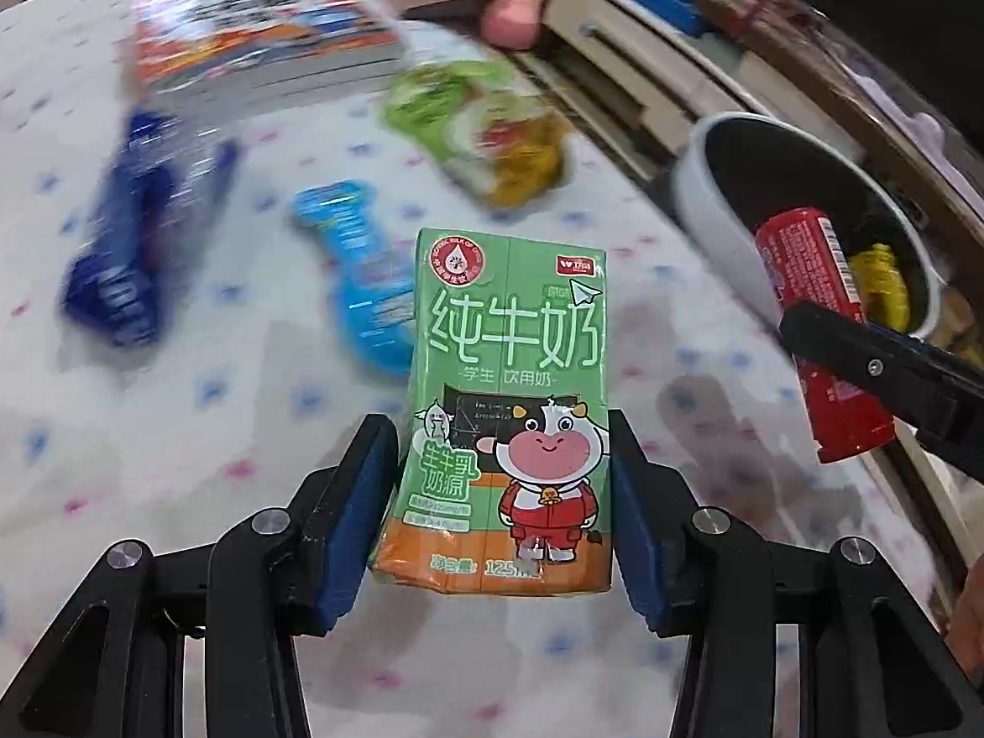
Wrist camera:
To pan the camera from the green-yellow pouch at (489, 135) toward the blue wrapper, which way should it turn, left or right? left
Assuming grippers parked at each side edge of the image and the closer one picks things up, will the left gripper pick up the blue wrapper? yes
